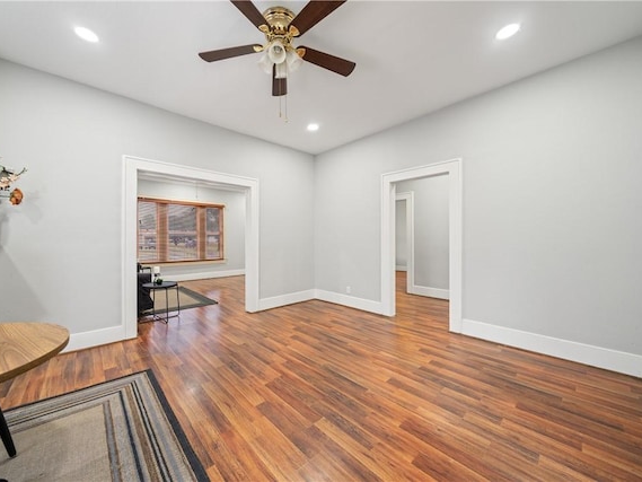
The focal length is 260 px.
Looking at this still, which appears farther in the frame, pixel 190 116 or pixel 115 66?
pixel 190 116

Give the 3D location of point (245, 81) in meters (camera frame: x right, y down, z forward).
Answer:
(-0.80, -1.67, 2.66)

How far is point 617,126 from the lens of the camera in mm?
2343

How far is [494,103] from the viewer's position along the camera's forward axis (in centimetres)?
297

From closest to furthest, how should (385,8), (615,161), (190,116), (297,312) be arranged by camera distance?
1. (385,8)
2. (615,161)
3. (190,116)
4. (297,312)

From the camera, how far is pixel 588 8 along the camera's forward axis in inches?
77.3

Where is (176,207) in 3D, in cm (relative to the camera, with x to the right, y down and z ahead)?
(-416, -96, 716)

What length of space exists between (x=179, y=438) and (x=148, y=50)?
3018mm

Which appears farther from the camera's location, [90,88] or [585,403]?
[90,88]

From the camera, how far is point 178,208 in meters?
7.20

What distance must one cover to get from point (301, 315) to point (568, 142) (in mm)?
3648

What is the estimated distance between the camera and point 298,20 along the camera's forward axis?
1743 millimetres

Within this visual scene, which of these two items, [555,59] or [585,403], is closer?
[585,403]

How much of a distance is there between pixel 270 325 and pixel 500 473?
2673mm

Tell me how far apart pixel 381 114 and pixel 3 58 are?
394 cm

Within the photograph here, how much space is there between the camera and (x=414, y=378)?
2.20 m

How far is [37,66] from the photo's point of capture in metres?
2.36

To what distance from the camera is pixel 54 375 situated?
2106 millimetres

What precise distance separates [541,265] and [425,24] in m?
2.48

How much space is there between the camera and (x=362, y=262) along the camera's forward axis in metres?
4.28

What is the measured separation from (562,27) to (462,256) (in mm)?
2178

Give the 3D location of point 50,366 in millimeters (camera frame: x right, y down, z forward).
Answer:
(-2493, 1153, 2242)

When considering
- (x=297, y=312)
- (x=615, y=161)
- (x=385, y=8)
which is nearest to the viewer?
(x=385, y=8)
